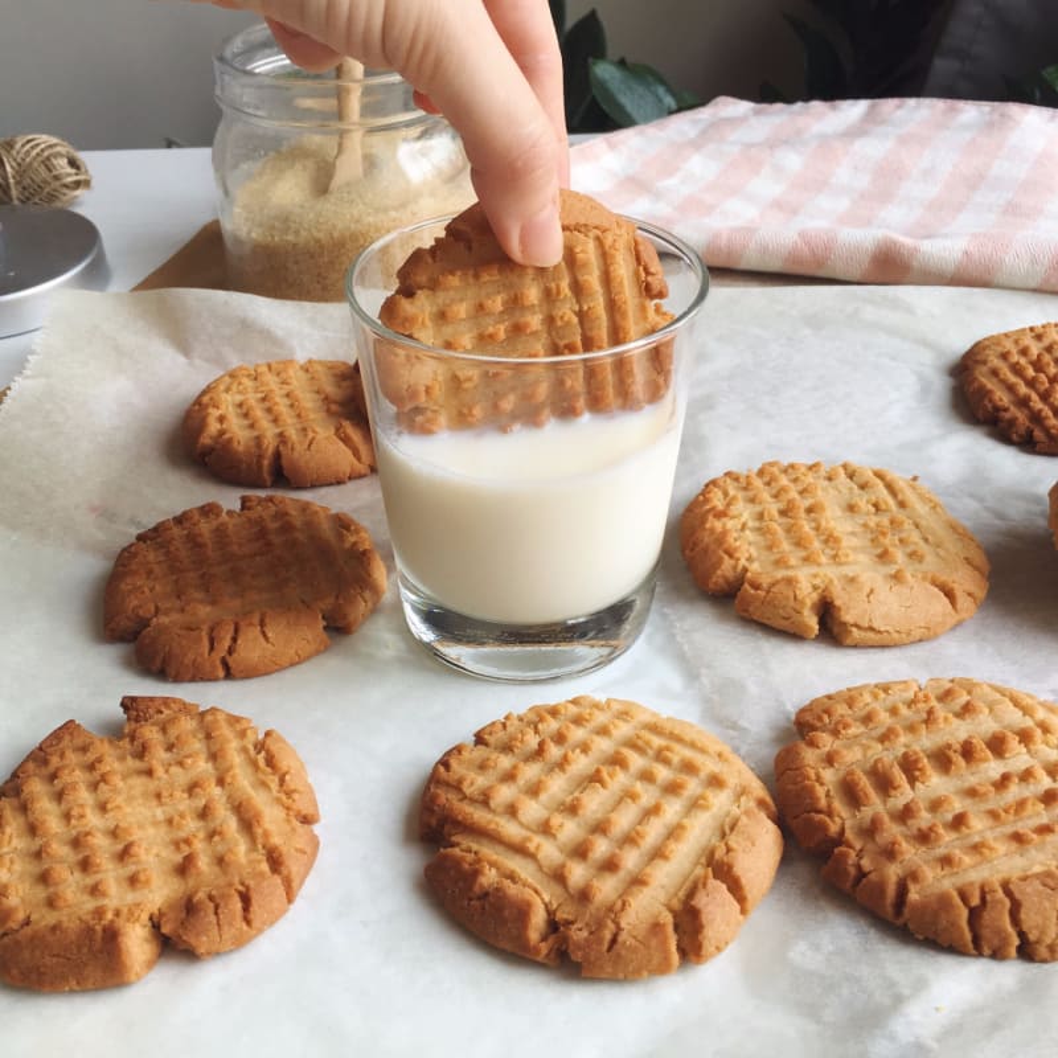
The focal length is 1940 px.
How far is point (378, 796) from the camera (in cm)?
43.1
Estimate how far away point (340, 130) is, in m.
0.599
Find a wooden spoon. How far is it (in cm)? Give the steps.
Location: (348, 118)
Endpoints: (347, 183), (351, 58)
Size in pixels = sqrt((351 - 347)^2 + (183 - 58)^2) = 125 px
Physical size: about 3.8 cm
Depth = focal length * physical size / size in pixels = 1940 * 3.8 / 125 = 59.0 cm
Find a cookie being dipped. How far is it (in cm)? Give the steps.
Location: (527, 323)
Endpoints: (381, 357), (667, 294)
Size in pixels = sqrt((667 - 381)^2 + (357 - 294)^2) = 293 px
Physical size: about 6.4 cm
Depth = focal length * physical size / size in pixels = 1940 * 6.4 / 293 = 42.4 cm
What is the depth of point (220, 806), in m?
0.416
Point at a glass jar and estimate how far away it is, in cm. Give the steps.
Location: (303, 165)
Endpoints: (213, 147), (472, 197)
Size in pixels = sqrt((472 - 213)^2 + (197 - 147)^2) = 264 px
Physical size: about 8.3 cm
Depth = focal length * physical size / size in pixels = 1940 * 8.3 / 264 = 61.0 cm
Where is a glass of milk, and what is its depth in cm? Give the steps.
Location: (525, 476)
Endpoints: (446, 218), (537, 679)
Size in pixels = sqrt((537 - 446)^2 + (679 - 218)^2) = 470 px
Physical size: about 10.5 cm
Depth = focal length * physical size / size in pixels = 1940 * 10.5 / 470 = 43.3 cm
